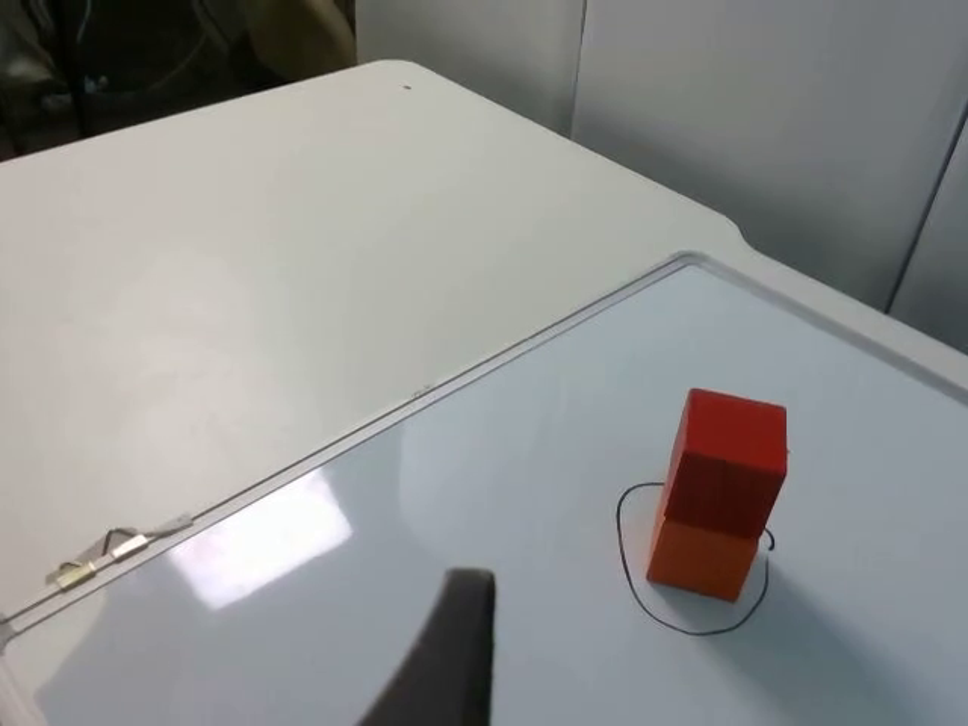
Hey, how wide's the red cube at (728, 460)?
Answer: 2.0 inches
